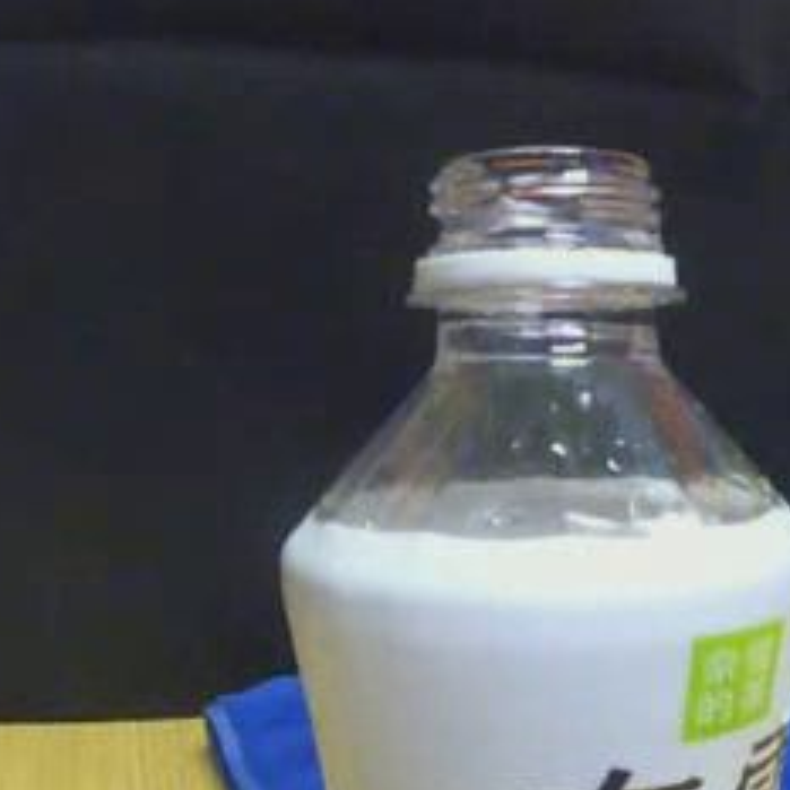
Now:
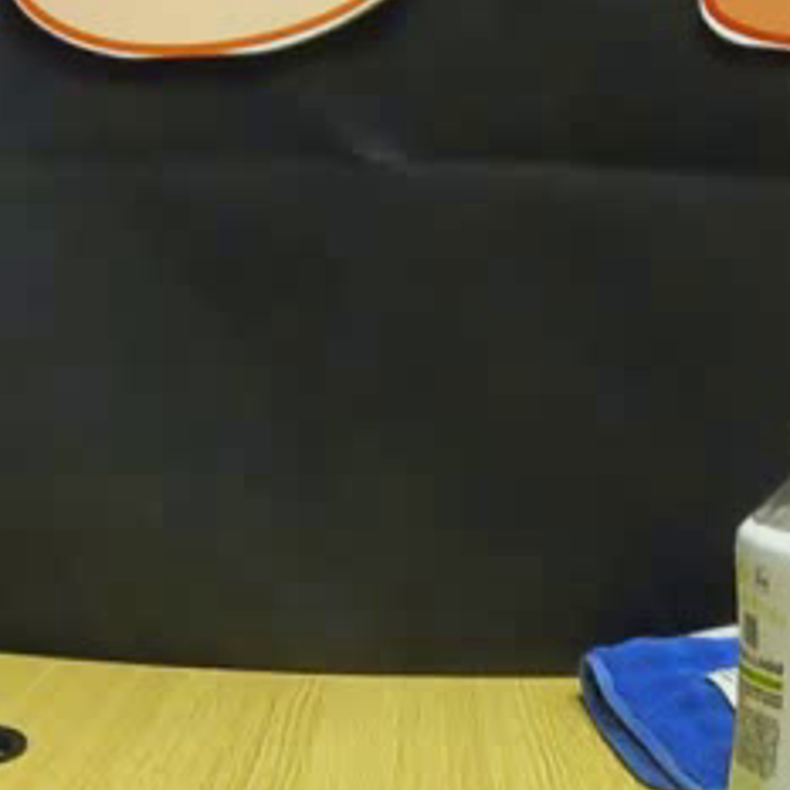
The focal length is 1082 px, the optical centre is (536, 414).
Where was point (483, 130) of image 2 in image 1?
[49, 0]
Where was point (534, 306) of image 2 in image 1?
[111, 243]
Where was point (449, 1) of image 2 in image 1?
out of view
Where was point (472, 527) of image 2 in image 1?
[48, 541]
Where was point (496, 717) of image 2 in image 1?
out of view
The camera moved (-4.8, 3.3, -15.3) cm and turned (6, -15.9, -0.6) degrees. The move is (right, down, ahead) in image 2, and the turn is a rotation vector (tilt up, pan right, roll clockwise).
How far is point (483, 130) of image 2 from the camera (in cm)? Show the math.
Same point in image 1: (49, 0)
Lens distortion: too large to triangulate
Depth ≈ 56.1 cm
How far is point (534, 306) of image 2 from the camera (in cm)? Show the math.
Same point in image 1: (111, 243)
Lens distortion: too large to triangulate
Depth ≈ 58.1 cm
